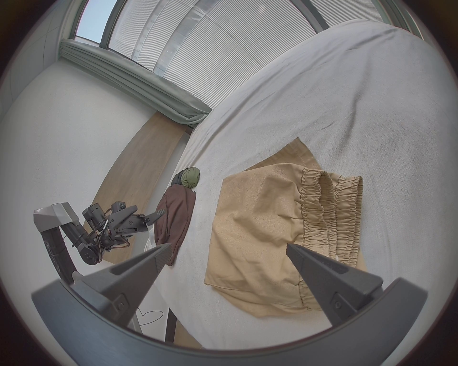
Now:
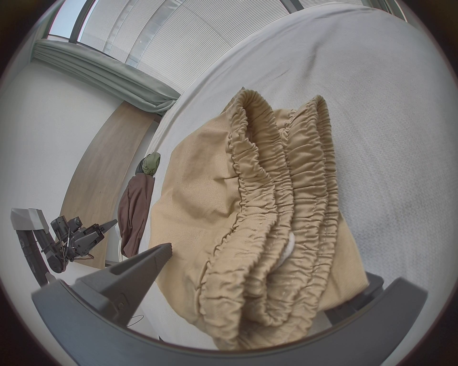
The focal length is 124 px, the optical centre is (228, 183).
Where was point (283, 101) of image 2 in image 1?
[330, 157]
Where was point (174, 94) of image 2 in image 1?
[205, 108]
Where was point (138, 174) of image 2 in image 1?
[175, 185]
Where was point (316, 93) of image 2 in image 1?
[354, 156]
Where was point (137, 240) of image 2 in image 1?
[176, 248]
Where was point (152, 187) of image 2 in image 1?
[194, 201]
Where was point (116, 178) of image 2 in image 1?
[148, 184]
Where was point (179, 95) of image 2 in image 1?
[210, 110]
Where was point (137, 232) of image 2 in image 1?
[176, 240]
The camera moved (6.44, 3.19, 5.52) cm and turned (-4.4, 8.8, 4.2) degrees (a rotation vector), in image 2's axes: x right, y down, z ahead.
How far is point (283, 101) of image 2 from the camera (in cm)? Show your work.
Same point in image 1: (330, 157)
Lens distortion: too large to triangulate
Depth by eye ≈ 12.1 cm
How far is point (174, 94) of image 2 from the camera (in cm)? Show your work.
Same point in image 1: (205, 108)
Lens distortion: too large to triangulate
Depth by eye ≈ 101.7 cm
